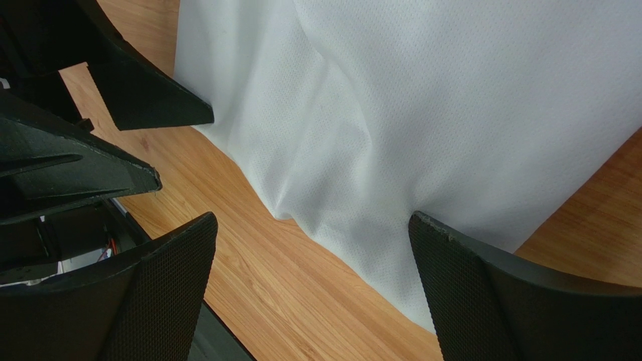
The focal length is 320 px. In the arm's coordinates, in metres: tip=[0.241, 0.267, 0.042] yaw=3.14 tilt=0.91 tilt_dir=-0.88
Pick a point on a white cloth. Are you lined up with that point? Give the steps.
White cloth: pixel (447, 108)
Going straight down, the gripper lands at: (348, 202)
Error right in the picture ≈ 0.048 m
Error up in the picture ≈ 0.049 m
Picture right, in the arm's axes = (cos(yaw), sin(yaw)) = (cos(3.14), sin(3.14)) = (-1.000, 0.002)
Picture up, in the arm's axes = (-sin(yaw), cos(yaw)) = (-0.002, -1.000)
Move = error right × picture right + error up × picture up = 0.048 × (-1.000, 0.002) + 0.049 × (-0.002, -1.000) = (-0.048, -0.049) m
Target = tip + move = (0.241, 0.267) + (-0.048, -0.049) = (0.193, 0.218) m
Length of the move = √((-0.048)² + (-0.049)²) = 0.069 m
Lined up (within 0.02 m)? 0.069 ≥ 0.02, so no
